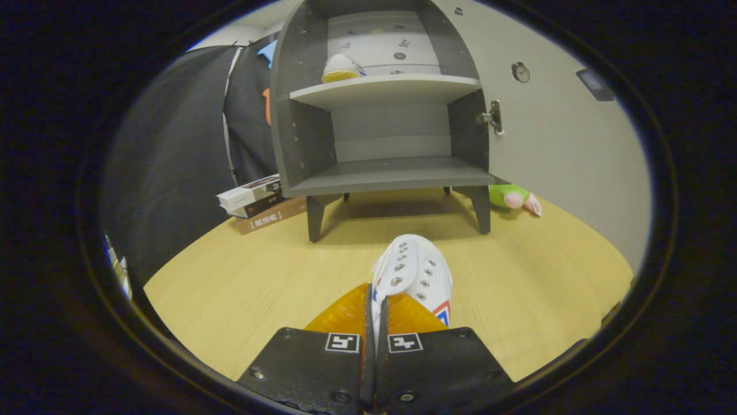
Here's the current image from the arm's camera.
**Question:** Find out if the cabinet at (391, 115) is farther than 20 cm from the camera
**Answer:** Yes.

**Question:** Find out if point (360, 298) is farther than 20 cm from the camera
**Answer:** No.

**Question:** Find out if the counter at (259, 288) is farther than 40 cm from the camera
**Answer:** No.

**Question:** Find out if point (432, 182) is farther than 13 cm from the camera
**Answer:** Yes.

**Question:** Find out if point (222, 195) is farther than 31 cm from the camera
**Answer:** Yes.

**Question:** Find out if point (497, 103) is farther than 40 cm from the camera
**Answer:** No.

